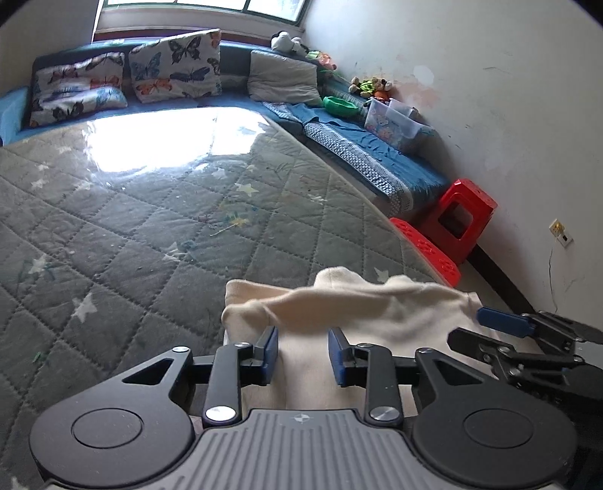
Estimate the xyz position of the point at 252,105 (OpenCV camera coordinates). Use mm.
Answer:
(-307, -883, 1590)

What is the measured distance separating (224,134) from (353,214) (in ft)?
0.78

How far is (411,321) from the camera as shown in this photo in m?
0.21

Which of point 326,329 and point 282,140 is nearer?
point 326,329

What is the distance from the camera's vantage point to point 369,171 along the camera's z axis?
1.35 m

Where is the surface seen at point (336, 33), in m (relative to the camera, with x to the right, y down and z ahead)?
(0.318, -1.962, 2.019)

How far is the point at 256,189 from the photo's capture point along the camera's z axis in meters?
0.31

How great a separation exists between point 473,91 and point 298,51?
1.34 metres

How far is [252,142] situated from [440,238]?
1.38m

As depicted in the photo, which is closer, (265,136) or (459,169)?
(265,136)

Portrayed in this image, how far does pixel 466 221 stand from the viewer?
4.547 feet

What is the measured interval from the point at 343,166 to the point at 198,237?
1326 millimetres

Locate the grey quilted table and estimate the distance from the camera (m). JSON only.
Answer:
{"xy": [151, 234], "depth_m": 0.218}

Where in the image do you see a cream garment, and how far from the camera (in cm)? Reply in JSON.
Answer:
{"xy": [351, 305], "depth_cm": 18.5}

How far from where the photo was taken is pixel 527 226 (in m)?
1.30

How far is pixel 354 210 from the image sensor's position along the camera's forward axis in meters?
0.34

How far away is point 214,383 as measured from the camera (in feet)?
0.24

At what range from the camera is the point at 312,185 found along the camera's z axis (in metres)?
0.36

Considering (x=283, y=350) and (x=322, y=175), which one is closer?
(x=283, y=350)
